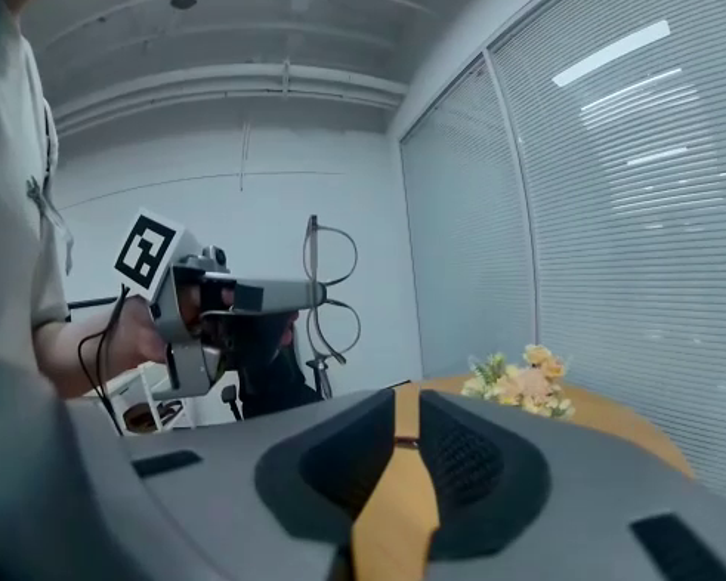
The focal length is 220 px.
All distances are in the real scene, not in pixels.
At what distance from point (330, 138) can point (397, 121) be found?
63.5cm

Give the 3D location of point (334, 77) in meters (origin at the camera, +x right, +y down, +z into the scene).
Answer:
(-0.284, -1.618, 1.321)

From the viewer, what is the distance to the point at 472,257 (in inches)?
45.38

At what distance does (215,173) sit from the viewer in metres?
1.68

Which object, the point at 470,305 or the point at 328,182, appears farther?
the point at 328,182

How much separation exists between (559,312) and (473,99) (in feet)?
3.92

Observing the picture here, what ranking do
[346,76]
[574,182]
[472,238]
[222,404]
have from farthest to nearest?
[222,404] → [346,76] → [472,238] → [574,182]

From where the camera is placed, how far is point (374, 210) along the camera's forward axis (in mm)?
1919

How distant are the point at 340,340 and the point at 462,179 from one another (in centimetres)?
153.1

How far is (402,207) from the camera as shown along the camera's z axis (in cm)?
183.8

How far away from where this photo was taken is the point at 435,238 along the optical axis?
1481 millimetres

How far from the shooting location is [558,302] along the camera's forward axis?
27.03 inches

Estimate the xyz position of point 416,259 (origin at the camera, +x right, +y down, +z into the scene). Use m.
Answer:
(0.433, -0.255, 1.776)

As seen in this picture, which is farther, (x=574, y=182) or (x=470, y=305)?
(x=470, y=305)

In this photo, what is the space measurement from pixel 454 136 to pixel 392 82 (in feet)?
2.98

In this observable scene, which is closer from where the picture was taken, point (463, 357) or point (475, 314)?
point (475, 314)

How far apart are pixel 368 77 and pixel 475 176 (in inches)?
50.02

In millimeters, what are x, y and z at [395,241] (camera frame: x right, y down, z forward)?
(285, -438, 1949)

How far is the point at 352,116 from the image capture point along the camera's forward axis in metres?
1.88

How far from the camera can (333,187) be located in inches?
73.20

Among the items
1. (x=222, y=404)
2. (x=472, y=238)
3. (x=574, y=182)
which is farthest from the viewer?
(x=222, y=404)

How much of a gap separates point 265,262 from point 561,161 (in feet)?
6.50

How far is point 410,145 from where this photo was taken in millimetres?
1598
